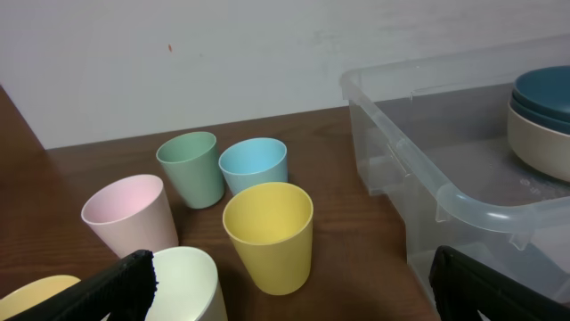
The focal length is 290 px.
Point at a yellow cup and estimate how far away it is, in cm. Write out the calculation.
Pixel: (268, 213)
Opposite edges: (268, 183), (268, 292)
Apparent size = 292 − 183 = 109 px
Real size ≈ 10.0 cm
Depth = focal length × real size / apparent size = 290 × 10.0 / 109 = 26.6 cm
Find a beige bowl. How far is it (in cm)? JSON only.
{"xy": [539, 144], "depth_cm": 30.5}
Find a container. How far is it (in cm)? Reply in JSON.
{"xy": [479, 204], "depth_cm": 14.8}
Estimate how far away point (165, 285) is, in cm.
22.9
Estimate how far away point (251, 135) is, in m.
0.55
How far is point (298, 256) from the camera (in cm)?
24.2
